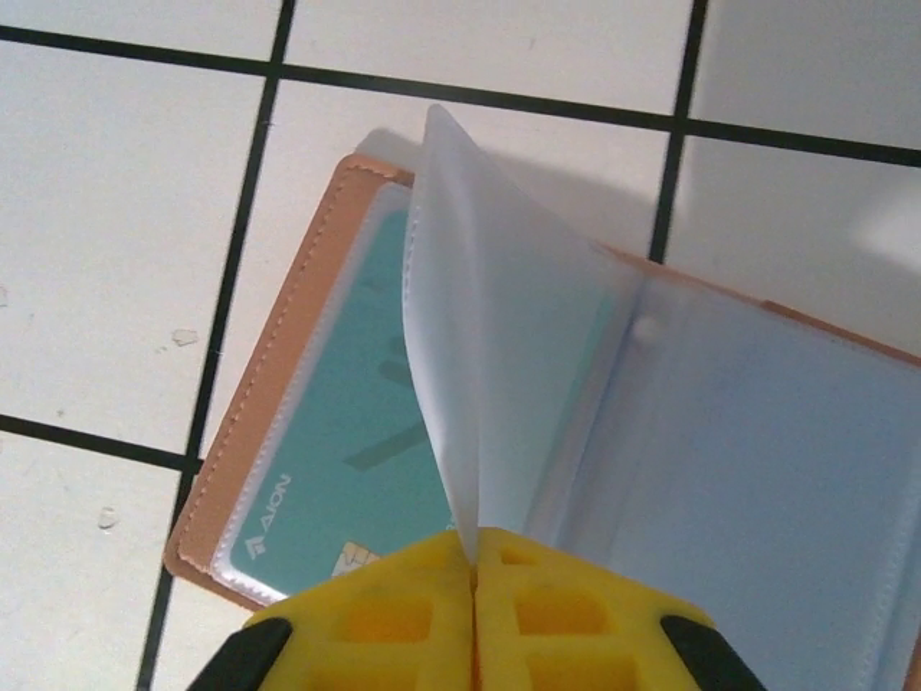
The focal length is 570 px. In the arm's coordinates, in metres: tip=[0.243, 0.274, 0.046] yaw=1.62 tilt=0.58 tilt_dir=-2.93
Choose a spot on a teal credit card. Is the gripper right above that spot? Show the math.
Teal credit card: pixel (338, 434)
Where the gripper would land: (485, 529)
Offset right in the picture: about -0.031 m
Offset up in the picture: about 0.021 m
Picture right, in the arm's axes = (cos(yaw), sin(yaw)) = (cos(1.62), sin(1.62)) = (-0.049, 0.999)
Picture up, in the arm's axes = (-sin(yaw), cos(yaw)) = (-0.999, -0.049)
Move = offset right * picture right + offset up * picture up = -0.031 * (-0.049, 0.999) + 0.021 * (-0.999, -0.049) = (-0.019, -0.032) m
Goal = tip + move = (0.243, 0.274) + (-0.019, -0.032) = (0.224, 0.242) m
Length of the move = sqrt((-0.019)^2 + (-0.032)^2) = 0.037 m
Lined up (within 0.02 m)? 0.037 >= 0.02, so no
